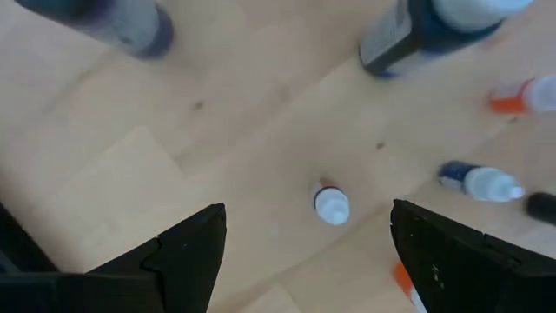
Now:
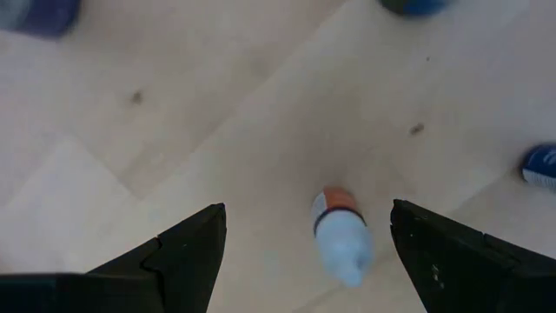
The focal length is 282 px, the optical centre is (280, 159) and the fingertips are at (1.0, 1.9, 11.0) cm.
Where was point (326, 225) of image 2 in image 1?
[321, 198]
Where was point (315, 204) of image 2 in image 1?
[313, 186]
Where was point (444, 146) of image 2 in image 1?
[396, 157]
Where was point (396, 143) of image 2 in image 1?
[366, 153]
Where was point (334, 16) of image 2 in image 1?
[334, 72]
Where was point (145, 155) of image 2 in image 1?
[196, 146]
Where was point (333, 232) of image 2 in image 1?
[325, 203]
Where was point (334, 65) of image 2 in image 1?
[332, 101]
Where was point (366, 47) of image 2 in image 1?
[353, 93]
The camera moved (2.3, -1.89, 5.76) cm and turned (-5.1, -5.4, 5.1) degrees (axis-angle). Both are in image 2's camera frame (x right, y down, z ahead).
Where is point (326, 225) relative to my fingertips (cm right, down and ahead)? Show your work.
Same point in image 1: (321, 198)
Lens distortion: small
Corrected for the turn = (321, 198) rotated by (5.1, 5.4, -5.1) degrees = (350, 168)
Parallax in y = 168 - 225 = -57 px
Pixels from centre = 168 - 159 = 9 px
Depth = (focal length * move down - pixels from centre * move ahead) / parallax = (282 * (-1.89) - 9 * 5.76) / (-57) = (-532.98 - 51.84) / (-57) = -584.82 / (-57) = 10.3 cm
Right of the camera = (x - centre x) * depth / focal length = (326 - 280) * 10.3 / 282 = 1.7 cm
Down from the camera = (y - centre y) * depth / focal length = (225 - 159) * 10.3 / 282 = 2.4 cm
From the fingertips = (right, down, depth) - fingertips = (1.7, 2.4, 10.3) - (1.0, 1.9, 11.0) = (0.7, 0.5, -0.7) cm
Would closing now pinch that exact spot? yes
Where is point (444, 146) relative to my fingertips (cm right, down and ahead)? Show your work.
Same point in image 1: (396, 157)
Lens distortion: small
Corrected for the turn = (396, 157) rotated by (5.1, 5.4, -5.1) degrees = (427, 119)
Parallax in y = 119 - 146 = -27 px
Pixels from centre = 119 - 159 = -40 px
Depth = (focal length * move down - pixels from centre * move ahead) / parallax = (282 * (-1.89) - (-40) * 5.76) / (-27) = (-532.98 - (-230.4)) / (-27) = -302.58 / (-27) = 11.2 cm
Right of the camera = (x - centre x) * depth / focal length = (444 - 280) * 11.2 / 282 = 6.5 cm
Down from the camera = (y - centre y) * depth / focal length = (146 - 159) * 11.2 / 282 = -0.5 cm
From the fingertips = (right, down, depth) - fingertips = (6.5, -0.5, 11.2) - (1.0, 1.9, 11.0) = (5.5, -2.4, 0.2) cm
Would closing now pinch that exact spot? no
